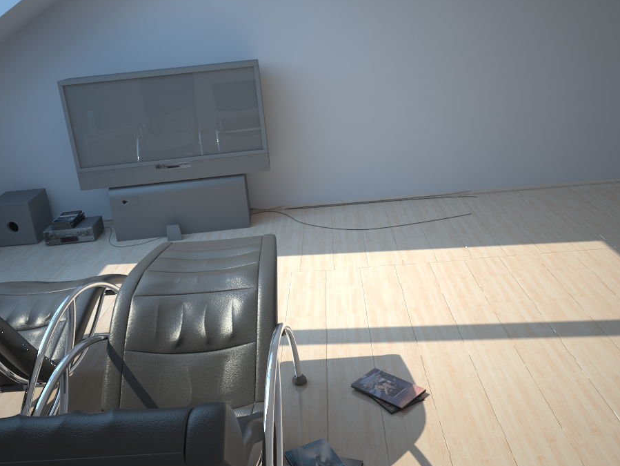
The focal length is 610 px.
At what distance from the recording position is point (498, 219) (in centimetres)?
516

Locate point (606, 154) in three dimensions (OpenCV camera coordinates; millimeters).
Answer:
(2781, -731, 5764)

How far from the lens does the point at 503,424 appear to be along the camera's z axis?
2682mm

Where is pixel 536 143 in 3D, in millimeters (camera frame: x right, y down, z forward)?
(2115, -839, 5738)

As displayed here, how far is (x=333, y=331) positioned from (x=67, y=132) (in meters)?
3.62

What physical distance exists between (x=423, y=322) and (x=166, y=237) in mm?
2770

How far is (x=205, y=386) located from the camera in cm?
244

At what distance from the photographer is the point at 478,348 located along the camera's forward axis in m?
3.28

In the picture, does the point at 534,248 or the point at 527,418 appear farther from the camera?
the point at 534,248

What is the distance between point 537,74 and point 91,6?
4044mm

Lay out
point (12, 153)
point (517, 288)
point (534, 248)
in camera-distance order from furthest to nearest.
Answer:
point (12, 153), point (534, 248), point (517, 288)

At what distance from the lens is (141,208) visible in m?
5.45

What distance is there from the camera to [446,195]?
19.4 feet

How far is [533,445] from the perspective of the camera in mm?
2538

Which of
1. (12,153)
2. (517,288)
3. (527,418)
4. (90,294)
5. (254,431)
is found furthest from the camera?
(12,153)

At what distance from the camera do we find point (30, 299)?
3.15 metres

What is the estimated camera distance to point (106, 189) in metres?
5.97

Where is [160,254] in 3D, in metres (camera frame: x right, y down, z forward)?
(-0.75, 0.11, 3.05)

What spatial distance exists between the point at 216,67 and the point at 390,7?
1.62 m

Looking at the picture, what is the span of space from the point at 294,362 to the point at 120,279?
120cm

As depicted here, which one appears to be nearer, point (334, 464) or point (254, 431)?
point (254, 431)

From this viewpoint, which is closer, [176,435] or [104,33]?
[176,435]

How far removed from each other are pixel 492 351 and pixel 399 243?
1.71 meters
